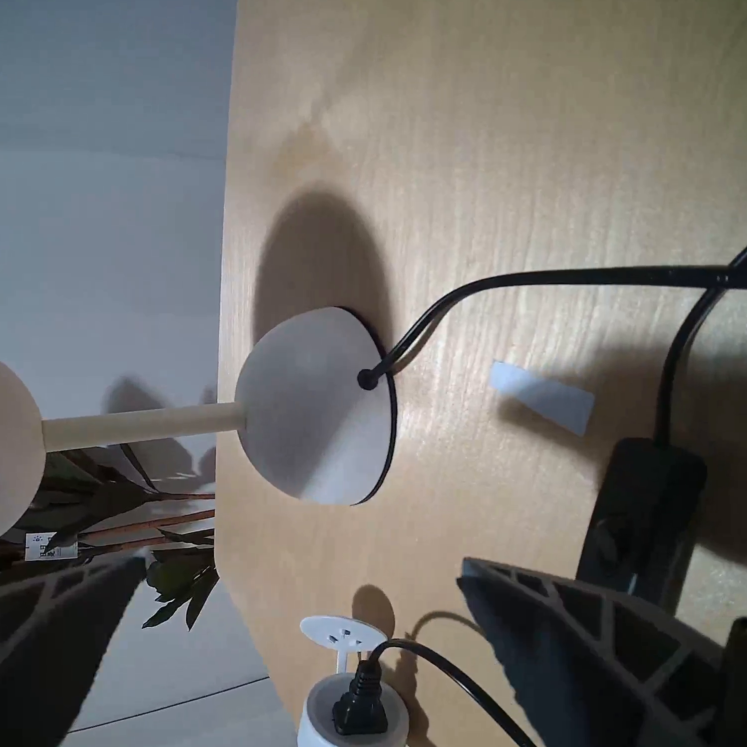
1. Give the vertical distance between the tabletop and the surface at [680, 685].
Its height is 7.8 centimetres.
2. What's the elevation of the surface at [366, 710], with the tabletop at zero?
Its height is 3.3 centimetres.
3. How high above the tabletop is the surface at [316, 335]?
It's 2.6 centimetres up.
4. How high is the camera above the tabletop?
The camera is at 15.1 centimetres.
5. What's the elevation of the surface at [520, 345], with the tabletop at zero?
Its height is 0.0 centimetres.
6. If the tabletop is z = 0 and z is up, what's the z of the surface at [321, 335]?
It's 2.4 centimetres up.
